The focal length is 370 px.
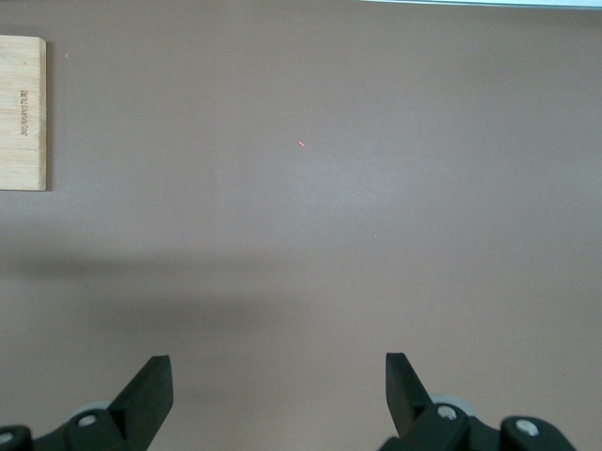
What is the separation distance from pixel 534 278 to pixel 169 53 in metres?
0.71

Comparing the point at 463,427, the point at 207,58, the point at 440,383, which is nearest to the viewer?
the point at 463,427

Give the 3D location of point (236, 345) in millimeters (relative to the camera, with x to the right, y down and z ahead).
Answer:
(-112, 198, 608)

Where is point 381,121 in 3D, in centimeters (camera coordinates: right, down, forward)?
(12.9, -17.4, 59.8)

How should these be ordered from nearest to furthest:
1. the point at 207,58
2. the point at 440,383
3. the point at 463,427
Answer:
the point at 463,427
the point at 207,58
the point at 440,383

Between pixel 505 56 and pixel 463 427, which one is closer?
pixel 463 427

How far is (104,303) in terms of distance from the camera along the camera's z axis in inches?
23.53

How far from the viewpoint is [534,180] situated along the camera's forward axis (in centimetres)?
61.1

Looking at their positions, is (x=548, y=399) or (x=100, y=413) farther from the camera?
(x=548, y=399)

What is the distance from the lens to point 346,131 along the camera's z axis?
59.7 centimetres

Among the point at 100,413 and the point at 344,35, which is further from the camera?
the point at 344,35

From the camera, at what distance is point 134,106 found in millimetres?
584

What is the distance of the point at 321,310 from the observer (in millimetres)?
610

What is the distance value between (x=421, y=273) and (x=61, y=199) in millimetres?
606

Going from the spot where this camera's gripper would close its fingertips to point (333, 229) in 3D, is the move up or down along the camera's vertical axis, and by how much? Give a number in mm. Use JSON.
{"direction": "up", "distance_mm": 55}

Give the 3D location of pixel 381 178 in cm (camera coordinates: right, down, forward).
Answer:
(12.9, -8.1, 60.3)

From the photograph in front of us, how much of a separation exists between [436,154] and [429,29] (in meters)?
0.20

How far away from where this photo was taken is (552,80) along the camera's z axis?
1.982 ft

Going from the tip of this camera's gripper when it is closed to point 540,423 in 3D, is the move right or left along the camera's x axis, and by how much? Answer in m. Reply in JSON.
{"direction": "right", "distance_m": 0.073}

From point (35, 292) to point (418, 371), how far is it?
0.65 m

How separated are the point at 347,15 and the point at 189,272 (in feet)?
1.62

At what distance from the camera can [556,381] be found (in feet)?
2.06

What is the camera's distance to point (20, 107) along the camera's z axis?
0.56 metres

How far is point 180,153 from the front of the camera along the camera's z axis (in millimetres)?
590

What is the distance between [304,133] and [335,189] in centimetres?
10.4

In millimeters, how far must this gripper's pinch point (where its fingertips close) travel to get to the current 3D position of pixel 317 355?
477

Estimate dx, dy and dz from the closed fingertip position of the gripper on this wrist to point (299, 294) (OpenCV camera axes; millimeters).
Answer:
(5, 53, 443)
